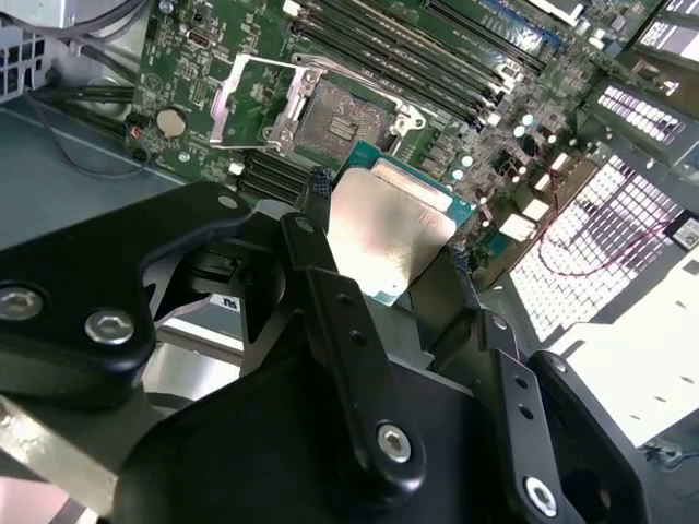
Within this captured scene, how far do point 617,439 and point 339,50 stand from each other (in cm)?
26.6

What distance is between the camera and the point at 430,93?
0.977ft

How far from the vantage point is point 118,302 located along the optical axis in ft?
0.217

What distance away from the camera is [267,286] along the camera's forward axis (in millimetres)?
106

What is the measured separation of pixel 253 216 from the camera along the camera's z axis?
110 mm

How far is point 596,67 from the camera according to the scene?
0.940 ft

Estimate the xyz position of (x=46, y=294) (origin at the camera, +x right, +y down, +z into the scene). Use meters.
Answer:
(-0.044, 0.005, 0.062)

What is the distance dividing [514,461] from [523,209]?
28.0 cm

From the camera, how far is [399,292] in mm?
159

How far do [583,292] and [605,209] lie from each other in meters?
0.056

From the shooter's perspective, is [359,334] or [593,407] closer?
[359,334]

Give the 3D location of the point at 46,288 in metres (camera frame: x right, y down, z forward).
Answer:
(-0.044, 0.004, 0.063)

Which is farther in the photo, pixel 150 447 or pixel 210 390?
pixel 210 390

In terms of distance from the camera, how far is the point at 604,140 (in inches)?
11.58

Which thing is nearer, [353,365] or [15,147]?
[353,365]

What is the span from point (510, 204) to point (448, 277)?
0.221 metres

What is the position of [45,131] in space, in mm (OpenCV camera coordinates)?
(-216, -92, 306)

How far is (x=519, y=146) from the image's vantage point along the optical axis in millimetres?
318

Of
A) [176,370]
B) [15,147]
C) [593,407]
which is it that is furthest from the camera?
[176,370]

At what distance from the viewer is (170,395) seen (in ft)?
1.244

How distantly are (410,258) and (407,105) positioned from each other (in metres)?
0.186

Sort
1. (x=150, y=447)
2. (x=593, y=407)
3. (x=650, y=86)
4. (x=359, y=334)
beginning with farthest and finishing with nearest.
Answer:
1. (x=650, y=86)
2. (x=593, y=407)
3. (x=359, y=334)
4. (x=150, y=447)

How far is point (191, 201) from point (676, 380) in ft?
1.931
